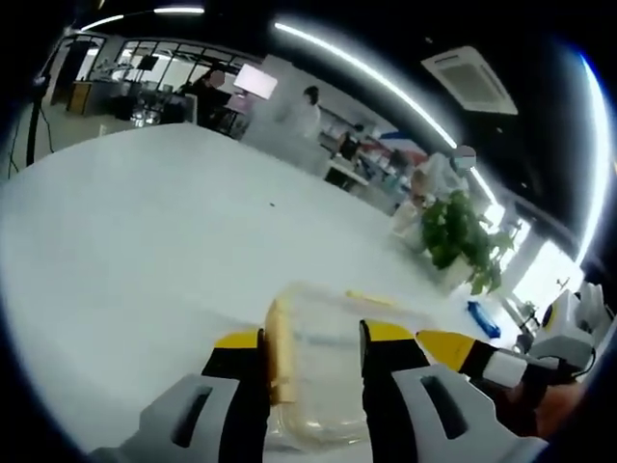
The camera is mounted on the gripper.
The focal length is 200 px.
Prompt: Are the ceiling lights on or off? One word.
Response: On

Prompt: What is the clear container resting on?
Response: A white table

Prompt: Estimate how far from the lens the white table @ (x=145, y=251) is. Answer in centimetres. Use a full sentence.
Response: From the viewpoint of this photo, the white table @ (x=145, y=251) is 15.4 centimetres away.

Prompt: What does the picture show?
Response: A robot gripper with yellow-tipped fingers reaches toward a clear container on a white table in a large room with a plant, people and desks in the background.

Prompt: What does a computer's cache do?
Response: It keeps frequently used data close at hand so it can be accessed faster.

